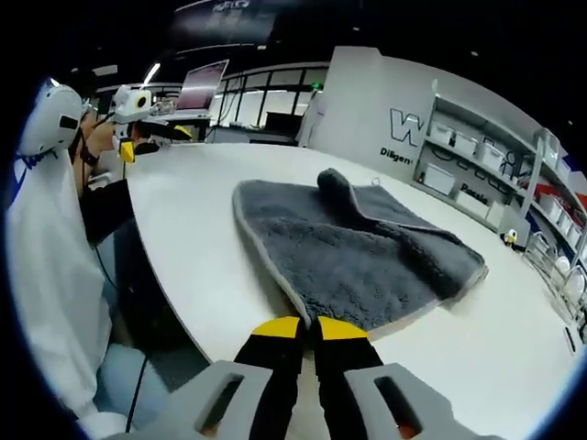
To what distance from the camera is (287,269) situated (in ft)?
0.509

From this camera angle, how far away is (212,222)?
206mm

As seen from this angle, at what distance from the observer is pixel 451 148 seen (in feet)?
5.000

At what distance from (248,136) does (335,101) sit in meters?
1.442

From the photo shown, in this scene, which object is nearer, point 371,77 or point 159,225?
point 159,225

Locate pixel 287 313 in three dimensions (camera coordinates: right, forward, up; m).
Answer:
(-0.013, 0.127, -0.059)

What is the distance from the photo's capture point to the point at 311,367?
9.3 cm

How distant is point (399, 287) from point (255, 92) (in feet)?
18.157

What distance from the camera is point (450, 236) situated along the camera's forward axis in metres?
0.272

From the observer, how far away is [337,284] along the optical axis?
0.501 feet

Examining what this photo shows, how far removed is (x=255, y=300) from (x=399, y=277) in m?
0.140

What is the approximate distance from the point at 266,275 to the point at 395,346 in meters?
0.118

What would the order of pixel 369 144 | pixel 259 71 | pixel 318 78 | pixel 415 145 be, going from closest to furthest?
pixel 415 145 → pixel 369 144 → pixel 318 78 → pixel 259 71

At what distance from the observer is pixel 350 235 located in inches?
8.15

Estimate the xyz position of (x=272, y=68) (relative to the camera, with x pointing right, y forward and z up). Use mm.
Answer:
(-787, 3446, 3884)

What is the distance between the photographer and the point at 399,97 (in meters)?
2.064

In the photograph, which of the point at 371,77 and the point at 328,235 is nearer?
the point at 328,235

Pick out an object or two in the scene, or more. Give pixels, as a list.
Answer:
- wire dish rack (561, 280)
